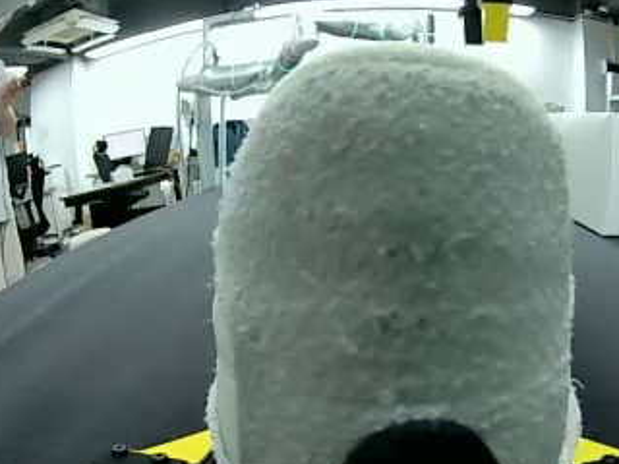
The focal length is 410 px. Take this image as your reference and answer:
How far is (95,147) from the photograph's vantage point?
4.188 metres

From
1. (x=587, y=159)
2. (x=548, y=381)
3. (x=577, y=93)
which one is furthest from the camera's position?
(x=577, y=93)

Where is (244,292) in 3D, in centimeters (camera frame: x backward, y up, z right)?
(-7.2, -1.1, -1.2)

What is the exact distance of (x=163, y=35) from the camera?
4748 mm

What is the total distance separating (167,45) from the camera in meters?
4.779

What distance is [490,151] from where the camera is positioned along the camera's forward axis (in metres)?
0.064

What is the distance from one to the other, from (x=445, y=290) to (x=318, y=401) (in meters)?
0.029

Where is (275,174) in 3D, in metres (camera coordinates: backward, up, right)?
(-0.070, 0.010, -0.006)

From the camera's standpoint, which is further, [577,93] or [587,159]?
[577,93]

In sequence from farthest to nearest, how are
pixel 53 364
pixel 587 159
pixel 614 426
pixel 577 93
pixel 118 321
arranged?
pixel 577 93 > pixel 587 159 > pixel 118 321 > pixel 53 364 > pixel 614 426

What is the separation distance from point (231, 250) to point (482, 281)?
4.5cm

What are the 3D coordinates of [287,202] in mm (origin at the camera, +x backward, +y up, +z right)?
(-69, 5, -4)

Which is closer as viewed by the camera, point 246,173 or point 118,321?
point 246,173

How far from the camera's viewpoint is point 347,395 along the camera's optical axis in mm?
63

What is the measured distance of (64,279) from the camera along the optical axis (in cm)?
37.1

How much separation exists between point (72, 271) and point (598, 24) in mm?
5546

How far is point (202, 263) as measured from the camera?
371mm

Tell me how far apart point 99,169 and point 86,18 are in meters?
1.754

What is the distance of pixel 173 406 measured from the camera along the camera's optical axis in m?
0.164

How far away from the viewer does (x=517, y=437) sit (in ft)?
0.194

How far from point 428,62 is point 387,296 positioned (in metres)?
0.043

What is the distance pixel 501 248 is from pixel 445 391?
0.086 feet

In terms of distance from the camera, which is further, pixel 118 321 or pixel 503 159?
pixel 118 321
